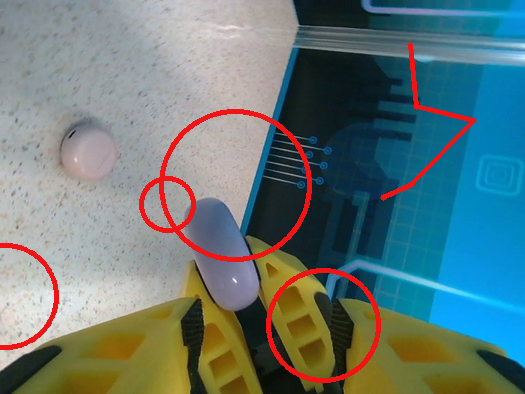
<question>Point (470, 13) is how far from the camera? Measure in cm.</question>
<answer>Close to 60.8 cm.</answer>
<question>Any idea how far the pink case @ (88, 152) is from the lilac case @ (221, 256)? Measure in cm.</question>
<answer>About 20.7 cm.</answer>
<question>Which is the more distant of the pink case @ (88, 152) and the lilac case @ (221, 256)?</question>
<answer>The farther one is the pink case.</answer>
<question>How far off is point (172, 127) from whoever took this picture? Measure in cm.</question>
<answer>Looks like 39.5 cm.</answer>
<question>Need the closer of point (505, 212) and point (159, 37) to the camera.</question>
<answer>That's point (159, 37).</answer>
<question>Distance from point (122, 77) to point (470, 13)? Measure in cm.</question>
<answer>Roughly 66.1 cm.</answer>
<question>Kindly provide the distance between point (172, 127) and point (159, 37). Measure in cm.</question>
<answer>I'd say 10.1 cm.</answer>
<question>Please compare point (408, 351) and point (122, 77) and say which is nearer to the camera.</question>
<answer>It's point (408, 351).</answer>
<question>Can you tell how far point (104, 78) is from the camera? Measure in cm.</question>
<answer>About 28.6 cm.</answer>
